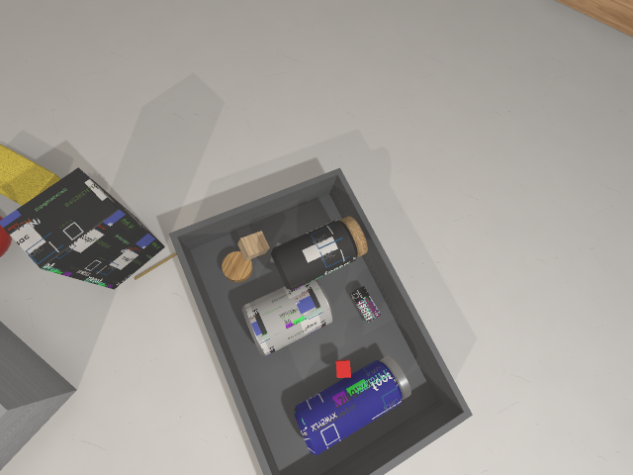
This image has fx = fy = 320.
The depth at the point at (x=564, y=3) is 31 inches.
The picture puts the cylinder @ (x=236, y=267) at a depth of 19 inches.
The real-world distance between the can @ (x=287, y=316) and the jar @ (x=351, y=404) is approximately 5 inches.
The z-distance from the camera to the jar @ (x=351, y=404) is 16 inches.
